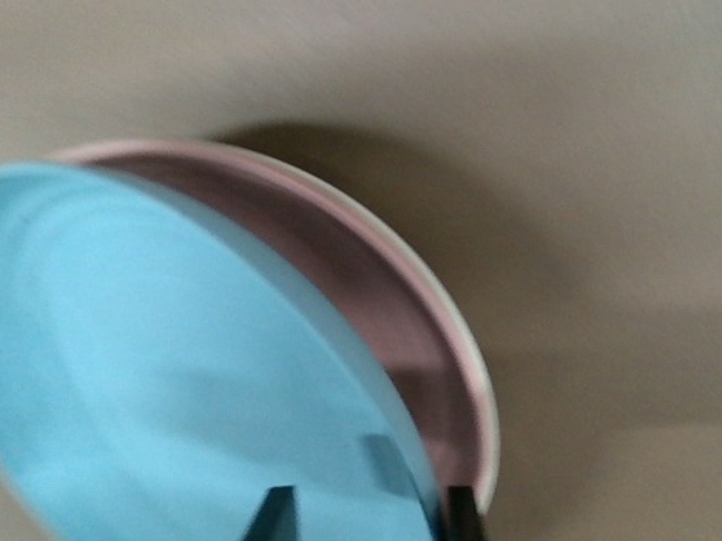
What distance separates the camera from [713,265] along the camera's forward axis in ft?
0.578

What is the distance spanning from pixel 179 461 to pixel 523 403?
0.125 metres

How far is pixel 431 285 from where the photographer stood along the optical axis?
0.564 feet

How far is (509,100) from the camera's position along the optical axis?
0.181 m

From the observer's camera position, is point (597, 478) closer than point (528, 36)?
No

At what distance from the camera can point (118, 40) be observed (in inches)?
8.67

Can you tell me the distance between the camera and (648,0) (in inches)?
6.25

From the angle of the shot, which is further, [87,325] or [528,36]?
[87,325]

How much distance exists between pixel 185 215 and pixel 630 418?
16.3cm

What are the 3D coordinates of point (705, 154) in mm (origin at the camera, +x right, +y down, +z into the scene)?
(100, -34, 167)

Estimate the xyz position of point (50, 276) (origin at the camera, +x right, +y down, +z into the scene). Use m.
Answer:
(-0.095, 0.002, 0.190)

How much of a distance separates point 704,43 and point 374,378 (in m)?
0.127

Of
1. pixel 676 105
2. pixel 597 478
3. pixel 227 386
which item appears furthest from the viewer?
pixel 597 478

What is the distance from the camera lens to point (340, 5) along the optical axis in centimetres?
18.9

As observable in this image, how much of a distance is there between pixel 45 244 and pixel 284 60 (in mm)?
93

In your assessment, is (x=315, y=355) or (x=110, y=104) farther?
(x=110, y=104)

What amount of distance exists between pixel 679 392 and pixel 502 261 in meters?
0.076

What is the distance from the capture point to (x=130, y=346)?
195 mm

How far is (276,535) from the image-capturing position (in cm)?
13.5

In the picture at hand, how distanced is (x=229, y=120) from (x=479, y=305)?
0.109 metres

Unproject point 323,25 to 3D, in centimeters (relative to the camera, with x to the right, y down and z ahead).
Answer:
(-1.2, -7.7, 19.3)

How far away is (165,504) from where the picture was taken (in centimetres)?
21.8

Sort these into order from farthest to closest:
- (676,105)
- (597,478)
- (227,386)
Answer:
(597,478) > (227,386) > (676,105)
